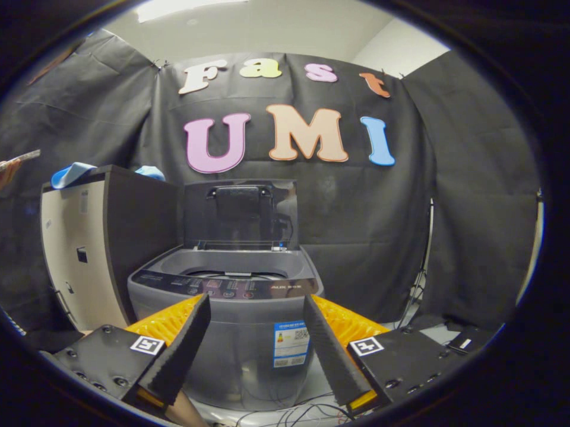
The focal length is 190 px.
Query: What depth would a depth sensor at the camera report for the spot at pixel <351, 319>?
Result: It's 10.0 centimeters away.
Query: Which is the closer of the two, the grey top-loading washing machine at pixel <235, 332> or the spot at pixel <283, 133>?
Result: Looks like the grey top-loading washing machine at pixel <235, 332>.
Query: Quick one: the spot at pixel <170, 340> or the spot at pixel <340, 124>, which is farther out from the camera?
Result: My answer is the spot at pixel <340, 124>.
